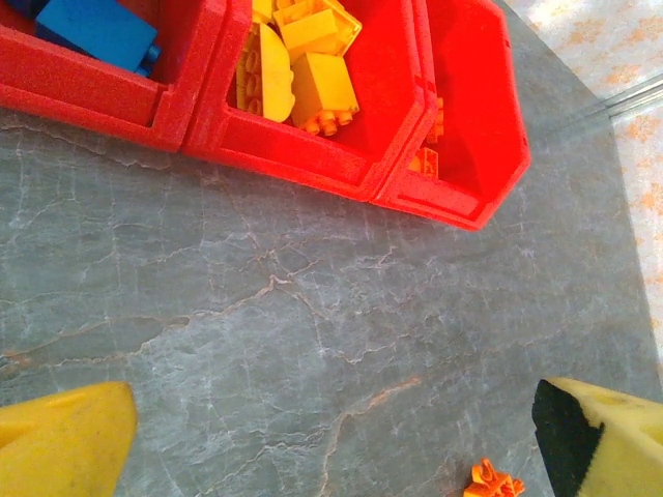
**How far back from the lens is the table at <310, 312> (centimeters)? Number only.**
25.0

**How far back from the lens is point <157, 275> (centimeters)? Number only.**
20.1

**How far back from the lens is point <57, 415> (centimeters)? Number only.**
7.4

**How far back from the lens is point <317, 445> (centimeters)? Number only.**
23.3

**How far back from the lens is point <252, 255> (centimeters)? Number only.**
23.5

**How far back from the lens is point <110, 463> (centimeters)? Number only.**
8.6

